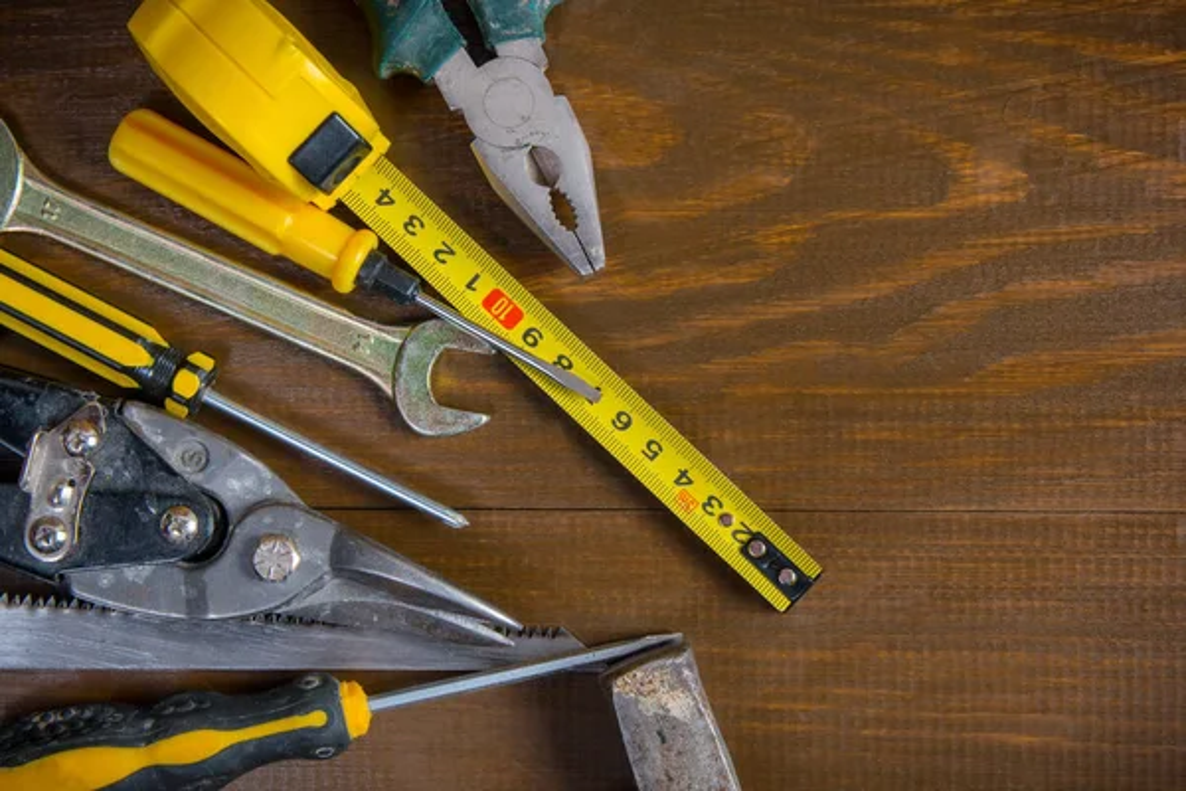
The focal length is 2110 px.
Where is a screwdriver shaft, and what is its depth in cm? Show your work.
Pixel: (516, 671)
Edges: (370, 706), (678, 635)
Span in pixels = sqrt((678 - 370)^2 + (706 - 635)^2) = 316 px
True span: about 7.7 cm
Distance from the camera = focal length * true span / span in pixels = 2110 * 7.7 / 316 = 51.4 cm
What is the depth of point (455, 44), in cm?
49.6
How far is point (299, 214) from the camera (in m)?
0.503
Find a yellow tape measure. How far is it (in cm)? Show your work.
Pixel: (617, 400)
Edges: (364, 175), (803, 590)
Span in pixels = sqrt((803 - 364)^2 + (590 - 175)^2) = 604 px
True span: about 14.8 cm
Distance from the camera = focal length * true span / span in pixels = 2110 * 14.8 / 604 = 51.7 cm
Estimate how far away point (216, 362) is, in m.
0.521
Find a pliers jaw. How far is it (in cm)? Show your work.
Pixel: (530, 151)
Edges: (463, 52), (601, 267)
Span in pixels = sqrt((601 - 463)^2 + (267 - 52)^2) = 255 px
True span: about 6.1 cm
Distance from the camera = focal length * true span / span in pixels = 2110 * 6.1 / 255 = 50.5 cm
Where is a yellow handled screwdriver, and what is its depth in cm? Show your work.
Pixel: (287, 222)
Edges: (117, 131), (599, 396)
Span in pixels = sqrt((599 - 117)^2 + (396 - 131)^2) = 550 px
True span: about 13.2 cm
Distance from the camera = focal length * true span / span in pixels = 2110 * 13.2 / 550 = 50.6 cm
